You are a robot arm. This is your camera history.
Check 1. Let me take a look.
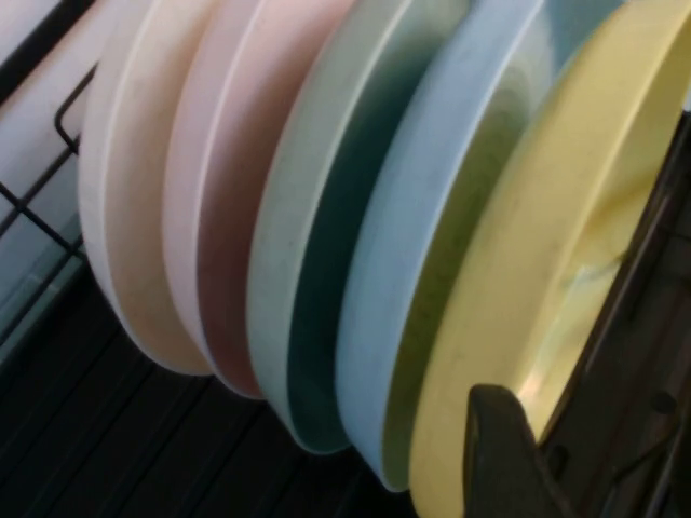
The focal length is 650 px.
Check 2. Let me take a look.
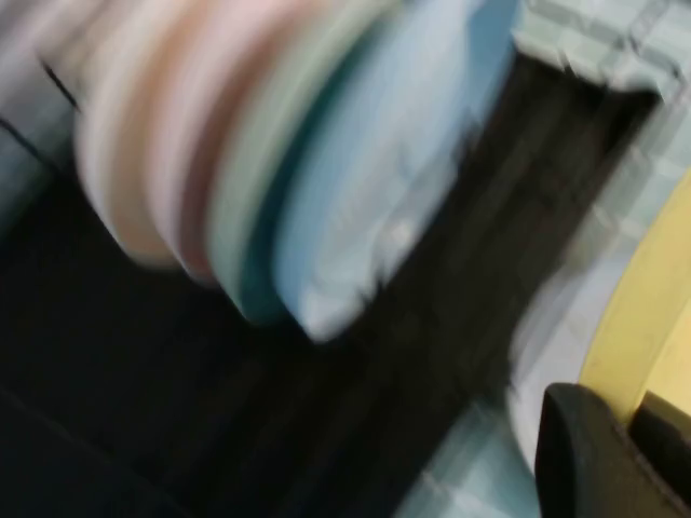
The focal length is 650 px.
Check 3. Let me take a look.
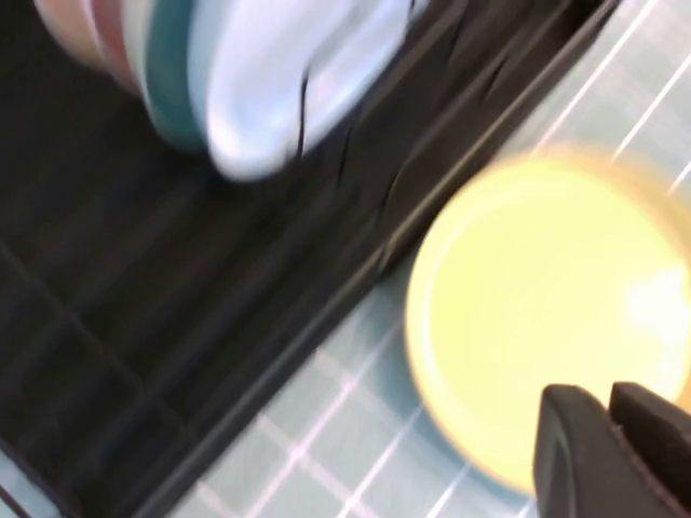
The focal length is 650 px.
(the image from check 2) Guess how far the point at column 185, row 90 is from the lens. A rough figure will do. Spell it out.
twenty-three centimetres
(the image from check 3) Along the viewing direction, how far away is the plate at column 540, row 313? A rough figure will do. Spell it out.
forty centimetres
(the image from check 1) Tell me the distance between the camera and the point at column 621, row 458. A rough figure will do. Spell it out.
twenty-nine centimetres
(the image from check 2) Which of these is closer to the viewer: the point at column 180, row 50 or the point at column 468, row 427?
the point at column 180, row 50
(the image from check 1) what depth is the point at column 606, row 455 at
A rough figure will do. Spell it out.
twenty-nine centimetres
